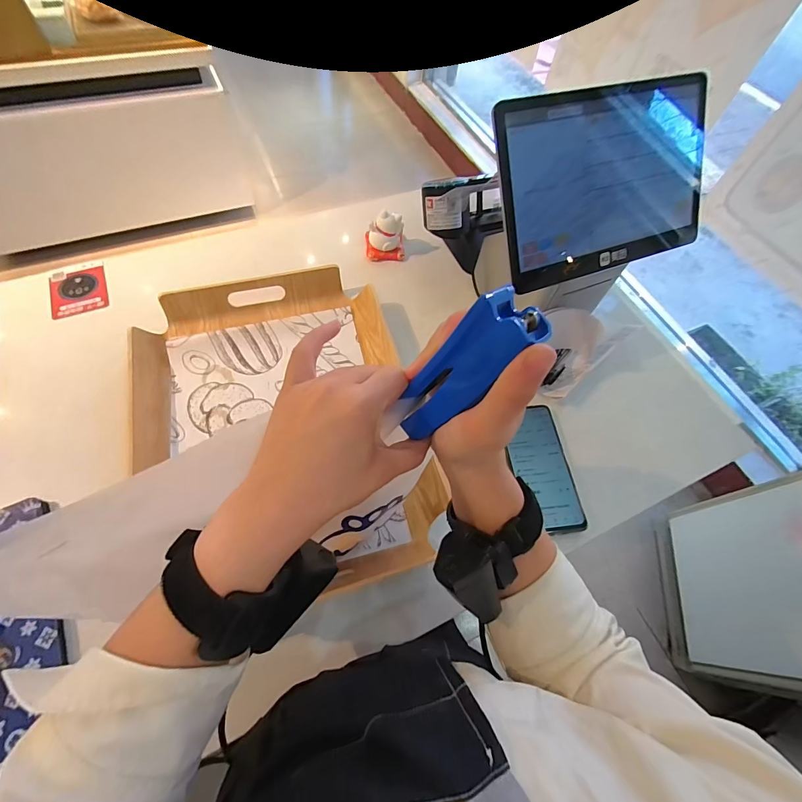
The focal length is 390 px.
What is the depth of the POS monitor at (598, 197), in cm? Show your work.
Edges: (704, 73), (517, 294)
Actual span: about 32.4 cm
Span in the image = sqrt((704 - 517)^2 + (294 - 73)^2) = 289 px
Distance from the camera = focal length * actual span / span in the image = 390 * 32.4 / 289 = 43.7 cm
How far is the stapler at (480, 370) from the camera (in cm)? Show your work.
Edges: (402, 430), (535, 307)
Actual span: about 10.8 cm
Span in the image = sqrt((535 - 402)^2 + (430 - 307)^2) = 181 px
Distance from the camera = focal length * actual span / span in the image = 390 * 10.8 / 181 = 23.3 cm
